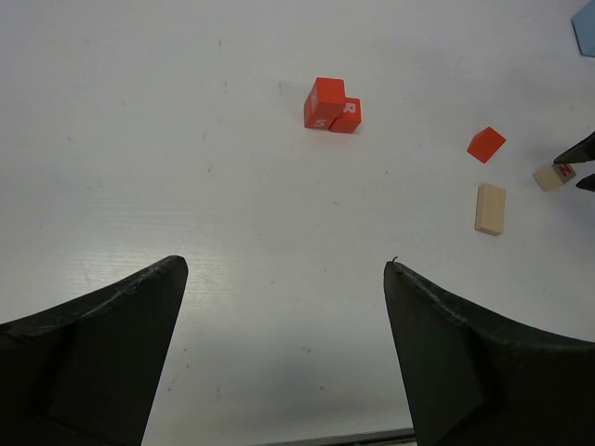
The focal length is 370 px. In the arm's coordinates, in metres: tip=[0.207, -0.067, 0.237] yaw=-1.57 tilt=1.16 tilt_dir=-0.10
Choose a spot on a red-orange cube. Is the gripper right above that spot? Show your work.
Red-orange cube: pixel (348, 121)
Going straight down, the gripper lands at: (237, 301)
Offset right in the image: about 0.108 m
Offset up in the image: about 0.198 m
Image right, in the arm's axes = (cos(yaw), sin(yaw)) = (cos(-1.57), sin(-1.57)) = (0.001, -1.000)
Image up, in the arm's axes = (-sin(yaw), cos(yaw)) = (1.000, 0.001)
Move = offset right * image right + offset up * image up = 0.108 * (0.001, -1.000) + 0.198 * (1.000, 0.001) = (0.198, -0.108) m
Target = tip + move = (0.207, -0.067) + (0.198, -0.108) = (0.405, -0.175) m
Length of the move = sqrt(0.198^2 + (-0.108)^2) = 0.226 m
Lined up (within 0.02 m)? 0.226 >= 0.02, so no
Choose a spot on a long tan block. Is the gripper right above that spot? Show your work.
Long tan block: pixel (490, 195)
Going straight down, the gripper lands at: (237, 301)
Offset right in the image: about 0.299 m
Offset up in the image: about 0.134 m
Image right, in the arm's axes = (cos(yaw), sin(yaw)) = (cos(-1.57), sin(-1.57)) = (0.001, -1.000)
Image up, in the arm's axes = (-sin(yaw), cos(yaw)) = (1.000, 0.001)
Move = offset right * image right + offset up * image up = 0.299 * (0.001, -1.000) + 0.134 * (1.000, 0.001) = (0.134, -0.299) m
Target = tip + move = (0.207, -0.067) + (0.134, -0.299) = (0.341, -0.366) m
Length of the move = sqrt(0.134^2 + (-0.299)^2) = 0.328 m
Lined up (within 0.02 m)? 0.328 >= 0.02, so no
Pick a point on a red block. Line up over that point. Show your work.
Red block: pixel (484, 144)
Going straight down, the gripper lands at: (237, 301)
Offset right in the image: about 0.298 m
Offset up in the image: about 0.201 m
Image right, in the arm's axes = (cos(yaw), sin(yaw)) = (cos(-1.57), sin(-1.57)) = (0.001, -1.000)
Image up, in the arm's axes = (-sin(yaw), cos(yaw)) = (1.000, 0.001)
Move = offset right * image right + offset up * image up = 0.298 * (0.001, -1.000) + 0.201 * (1.000, 0.001) = (0.201, -0.298) m
Target = tip + move = (0.207, -0.067) + (0.201, -0.298) = (0.408, -0.365) m
Length of the move = sqrt(0.201^2 + (-0.298)^2) = 0.359 m
Lined up before moving (within 0.02 m)? 0.359 >= 0.02, so no
